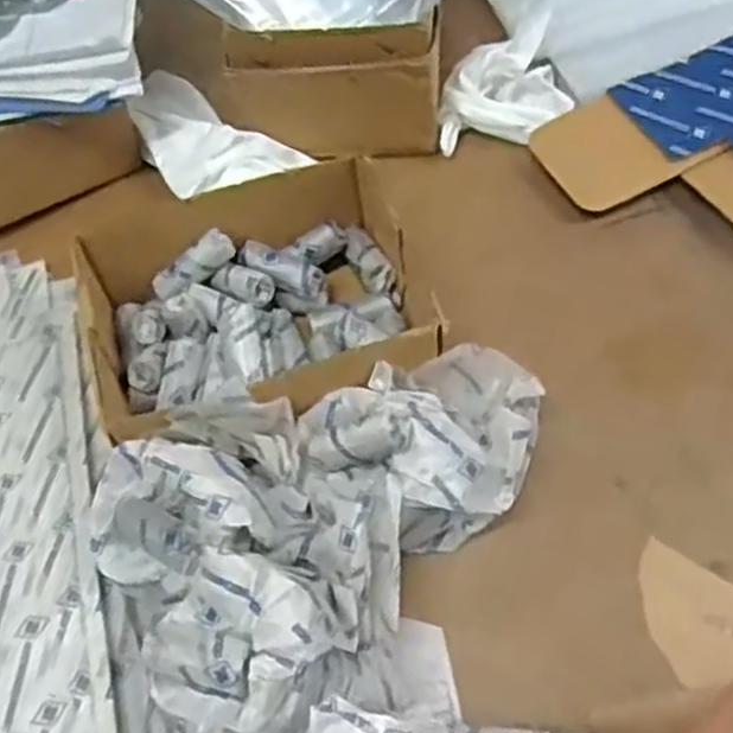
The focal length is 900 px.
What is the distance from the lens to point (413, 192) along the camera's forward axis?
2.141ft

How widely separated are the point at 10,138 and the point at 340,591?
37.9 cm

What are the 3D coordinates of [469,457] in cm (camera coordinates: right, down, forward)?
(5.4, 4.7, 47.9)

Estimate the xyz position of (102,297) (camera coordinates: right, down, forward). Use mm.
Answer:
(-174, -46, 586)

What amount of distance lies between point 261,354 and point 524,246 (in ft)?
0.672

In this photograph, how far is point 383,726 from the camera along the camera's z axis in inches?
15.67

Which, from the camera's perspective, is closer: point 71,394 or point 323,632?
point 323,632

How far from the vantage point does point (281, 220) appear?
1.997 feet

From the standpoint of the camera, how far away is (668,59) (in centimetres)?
66.9

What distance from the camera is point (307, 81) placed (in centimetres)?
63.1

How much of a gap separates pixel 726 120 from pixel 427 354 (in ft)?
1.007

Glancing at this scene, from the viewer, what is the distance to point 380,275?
1.940 feet

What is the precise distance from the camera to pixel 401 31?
1.962 feet

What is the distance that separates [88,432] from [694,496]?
370 millimetres

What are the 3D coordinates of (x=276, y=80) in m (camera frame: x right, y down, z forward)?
(-0.065, -0.207, 0.632)

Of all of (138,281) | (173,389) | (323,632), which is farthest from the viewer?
(138,281)

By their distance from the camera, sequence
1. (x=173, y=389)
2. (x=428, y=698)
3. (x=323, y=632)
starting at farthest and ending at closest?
(x=173, y=389), (x=428, y=698), (x=323, y=632)

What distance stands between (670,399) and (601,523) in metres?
0.092

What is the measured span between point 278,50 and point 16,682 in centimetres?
42.3

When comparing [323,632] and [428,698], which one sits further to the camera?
[428,698]

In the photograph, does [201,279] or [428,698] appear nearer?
[428,698]

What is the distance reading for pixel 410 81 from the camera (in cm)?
62.0

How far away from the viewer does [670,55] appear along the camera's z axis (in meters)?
0.669
